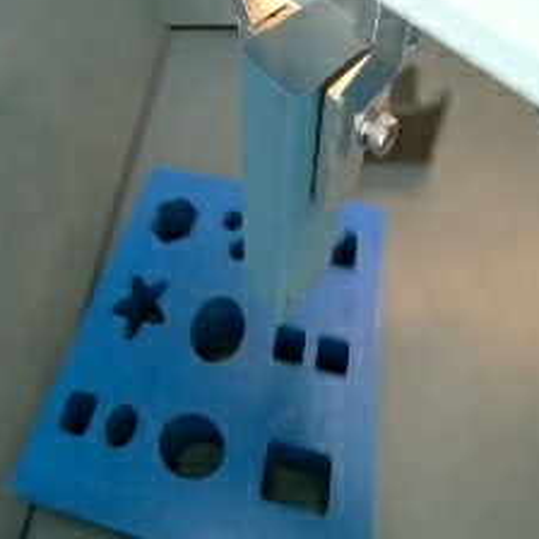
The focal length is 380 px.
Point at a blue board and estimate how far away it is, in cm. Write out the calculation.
Pixel: (179, 407)
Edge pixels: (72, 349), (379, 368)
Size in the image = √((379 - 72)² + (368 - 349)²) = 308 px
Real size ≈ 23.1 cm
Distance from the camera = focal length × real size / size in the image = 380 × 23.1 / 308 = 28.5 cm
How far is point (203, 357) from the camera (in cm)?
32.2
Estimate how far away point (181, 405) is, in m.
0.26
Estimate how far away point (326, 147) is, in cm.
13.1
